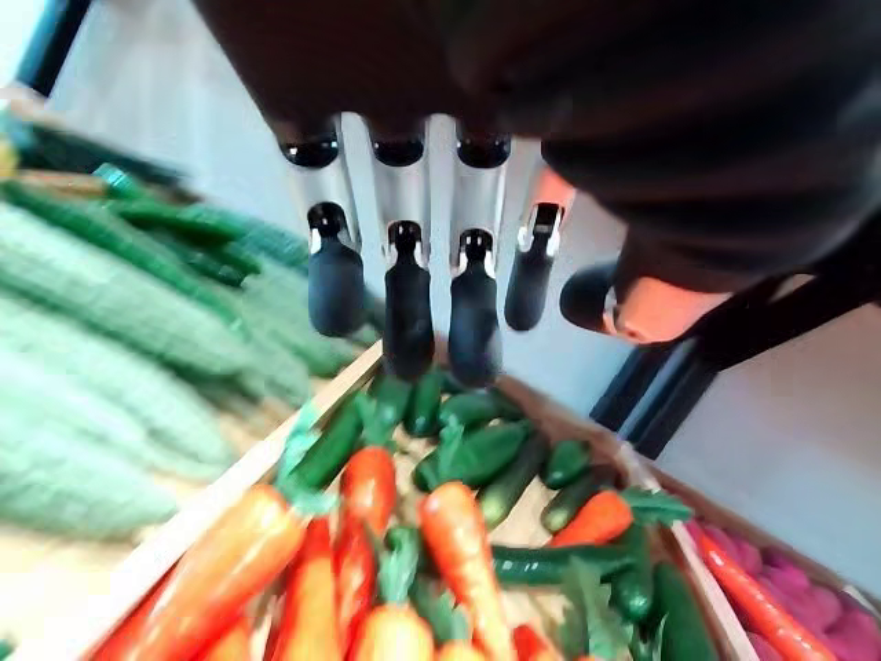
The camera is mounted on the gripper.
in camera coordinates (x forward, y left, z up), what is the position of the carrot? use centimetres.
[28.7, 0.4, -11.6]
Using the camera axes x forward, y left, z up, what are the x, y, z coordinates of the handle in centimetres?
[13.4, -0.8, 0.0]
